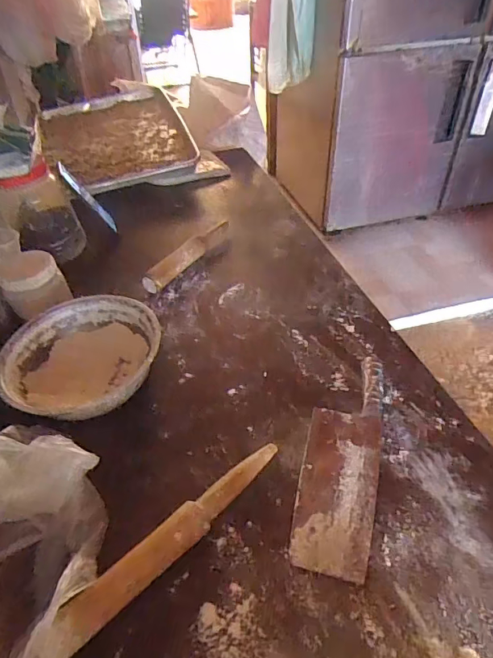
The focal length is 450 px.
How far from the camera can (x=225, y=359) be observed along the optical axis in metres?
0.700

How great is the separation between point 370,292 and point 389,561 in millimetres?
1654

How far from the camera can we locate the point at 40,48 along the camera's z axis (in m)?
1.336

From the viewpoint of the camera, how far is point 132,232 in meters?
1.000

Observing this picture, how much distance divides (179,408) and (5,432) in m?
0.217

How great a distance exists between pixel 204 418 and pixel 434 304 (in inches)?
65.86

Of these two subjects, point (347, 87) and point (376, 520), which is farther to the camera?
point (347, 87)

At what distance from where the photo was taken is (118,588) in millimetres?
430

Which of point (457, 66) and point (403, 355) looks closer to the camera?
point (403, 355)

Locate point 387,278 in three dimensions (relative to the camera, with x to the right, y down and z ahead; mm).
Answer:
(649, -234, 2079)

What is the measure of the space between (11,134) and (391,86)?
155.3cm

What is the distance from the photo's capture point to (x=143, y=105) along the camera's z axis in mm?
1429

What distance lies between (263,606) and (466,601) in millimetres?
201

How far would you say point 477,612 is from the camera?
0.439m

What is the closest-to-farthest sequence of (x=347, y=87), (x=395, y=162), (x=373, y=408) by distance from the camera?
1. (x=373, y=408)
2. (x=347, y=87)
3. (x=395, y=162)

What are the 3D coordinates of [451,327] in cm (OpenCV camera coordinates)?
(45.4, -0.4, 100.3)

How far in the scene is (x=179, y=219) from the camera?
3.529 ft

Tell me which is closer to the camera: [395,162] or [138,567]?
[138,567]

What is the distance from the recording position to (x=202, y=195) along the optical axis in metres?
1.108

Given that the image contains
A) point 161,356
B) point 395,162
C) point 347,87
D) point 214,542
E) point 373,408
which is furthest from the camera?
point 395,162

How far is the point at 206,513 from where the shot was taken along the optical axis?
487mm

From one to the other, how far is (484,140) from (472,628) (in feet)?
7.902

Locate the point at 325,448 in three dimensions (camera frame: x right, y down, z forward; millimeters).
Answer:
(99, 149, 567)
